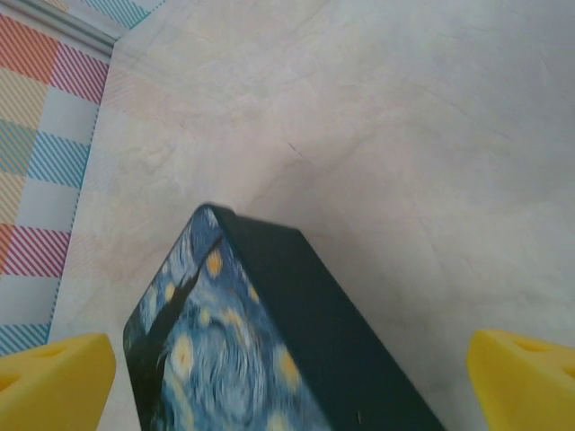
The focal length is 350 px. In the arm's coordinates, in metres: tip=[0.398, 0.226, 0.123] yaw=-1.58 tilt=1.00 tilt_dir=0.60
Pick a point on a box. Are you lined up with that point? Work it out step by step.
Box: at (269, 332)
Going straight down, the gripper lands at: (441, 338)
Gap right in the image ≈ -0.043 m
Gap up in the image ≈ 0.004 m
Image right, in the arm's axes = (cos(yaw), sin(yaw)) = (cos(-1.58), sin(-1.58)) = (-0.009, -1.000)
Image up, in the arm's axes = (-sin(yaw), cos(yaw)) = (1.000, -0.009)
Move = gap right × image right + gap up × image up = -0.043 × (-0.009, -1.000) + 0.004 × (1.000, -0.009) = (0.004, 0.043) m
Target = tip + move = (0.398, 0.226) + (0.004, 0.043) = (0.402, 0.269) m
Length of the move = √(0.004² + 0.043²) = 0.043 m
Lined up (within 0.02 m)? 0.043 ≥ 0.02, so no
